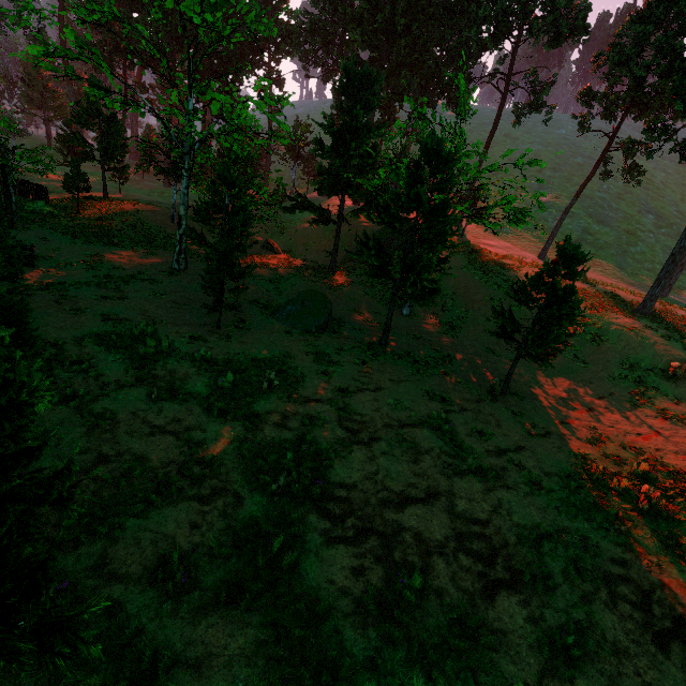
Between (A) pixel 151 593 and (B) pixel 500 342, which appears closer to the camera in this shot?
(A) pixel 151 593

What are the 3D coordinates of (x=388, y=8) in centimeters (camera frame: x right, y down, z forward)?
(440, -3232, 3309)

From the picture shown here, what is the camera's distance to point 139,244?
22.3 meters

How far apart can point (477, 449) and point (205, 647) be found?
8.03m

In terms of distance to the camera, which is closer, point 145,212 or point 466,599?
point 466,599

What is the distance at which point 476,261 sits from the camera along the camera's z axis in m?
27.6

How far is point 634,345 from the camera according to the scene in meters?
17.8

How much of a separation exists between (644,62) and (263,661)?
1595 inches

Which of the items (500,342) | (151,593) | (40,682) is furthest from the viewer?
(500,342)

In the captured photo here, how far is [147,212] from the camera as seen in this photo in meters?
29.1

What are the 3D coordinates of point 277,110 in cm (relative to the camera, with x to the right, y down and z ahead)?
(-876, -3083, 4556)

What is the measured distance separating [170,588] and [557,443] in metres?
11.6

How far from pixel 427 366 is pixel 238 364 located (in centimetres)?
788

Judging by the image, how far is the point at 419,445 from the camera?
9.71 metres

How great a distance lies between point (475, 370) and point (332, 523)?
1127 cm

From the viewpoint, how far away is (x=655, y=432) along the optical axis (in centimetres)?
1291

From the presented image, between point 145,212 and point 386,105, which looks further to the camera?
point 386,105

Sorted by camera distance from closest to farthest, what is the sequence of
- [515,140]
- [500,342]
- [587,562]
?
[587,562] < [500,342] < [515,140]

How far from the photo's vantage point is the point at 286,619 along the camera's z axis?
16.6ft

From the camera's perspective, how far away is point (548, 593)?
6.31 meters

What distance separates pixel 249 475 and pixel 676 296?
43.8 m

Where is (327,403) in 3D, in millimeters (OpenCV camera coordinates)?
(-486, 1894, 10727)

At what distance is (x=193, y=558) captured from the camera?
566cm
